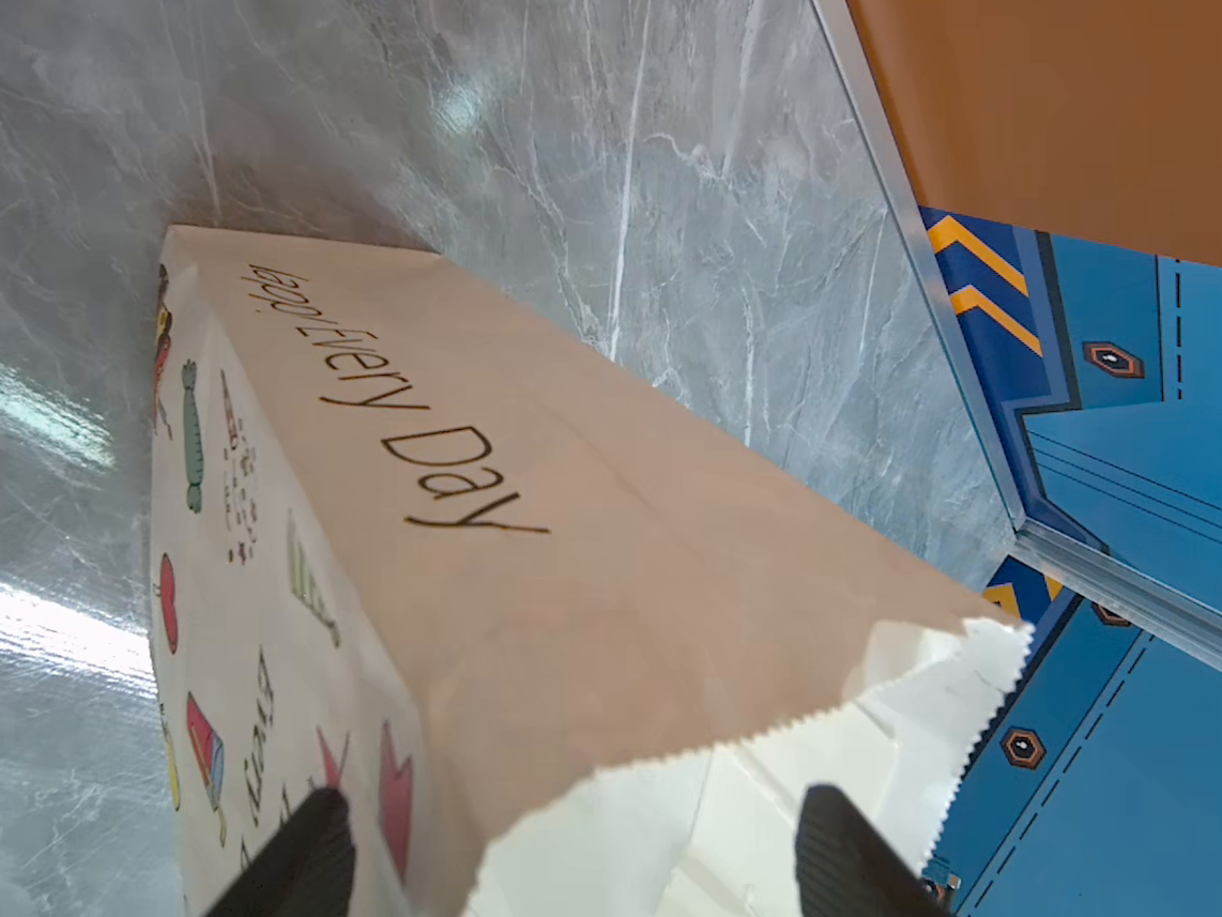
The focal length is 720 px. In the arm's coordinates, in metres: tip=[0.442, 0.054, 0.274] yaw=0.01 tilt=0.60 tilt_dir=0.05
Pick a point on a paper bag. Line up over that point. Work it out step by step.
Paper bag: at (363, 486)
Spot straight below the gripper: (213, 306)
Gap right in the picture ≈ -0.005 m (measured parallel to the ground, though from here the point appears right of the landing spot)
Gap up in the picture ≈ 0.020 m (measured parallel to the ground, though from here the point appears below the landing spot)
Picture right, in the arm's axes = (cos(yaw), sin(yaw)) = (cos(0.01), sin(0.01)) = (1.000, 0.010)
Picture up, in the arm's axes = (-sin(yaw), cos(yaw)) = (-0.010, 1.000)
Move = gap right × picture right + gap up × picture up = -0.005 × (1.000, 0.010) + 0.020 × (-0.010, 1.000) = (-0.005, 0.020) m
Target = tip + move = (0.442, 0.054) + (-0.005, 0.020) = (0.437, 0.074) m
Distance to move = √((-0.005)² + 0.020²) = 0.021 m
Lined up already (within 0.02 m)? 0.021 ≥ 0.02, so no
